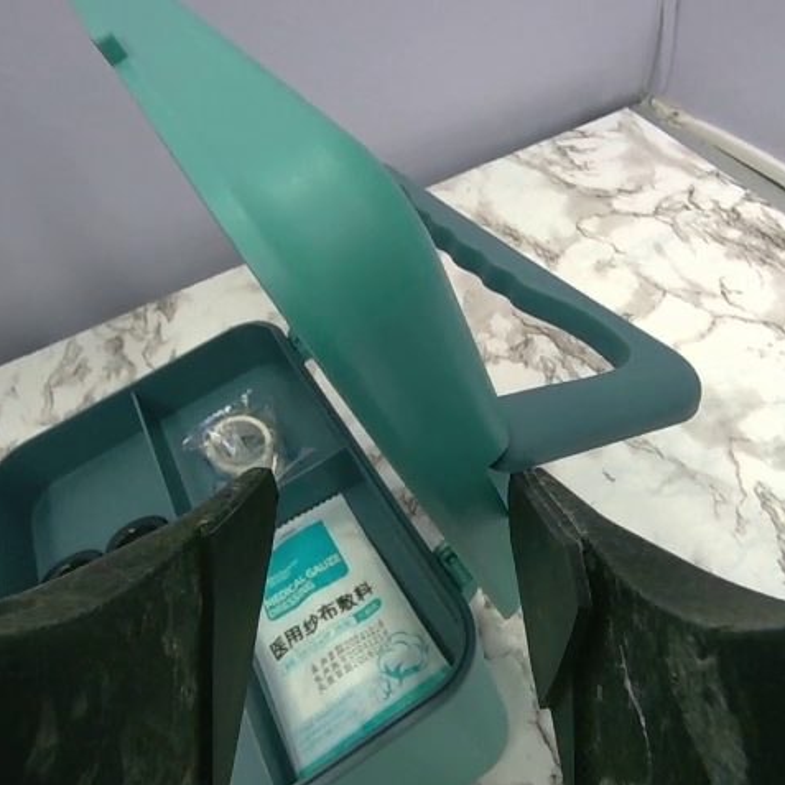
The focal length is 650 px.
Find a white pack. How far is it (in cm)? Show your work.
Pixel: (346, 654)
Edge pixels: (262, 671), (397, 586)
Size in the image = sqrt((397 - 262)^2 + (671 - 586)^2) = 160 px
Actual size ≈ 5.7 cm
Depth = focal length * actual size / size in the image = 650 * 5.7 / 160 = 23.2 cm
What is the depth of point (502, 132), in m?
0.631
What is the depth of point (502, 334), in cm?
46.3
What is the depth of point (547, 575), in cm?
11.0
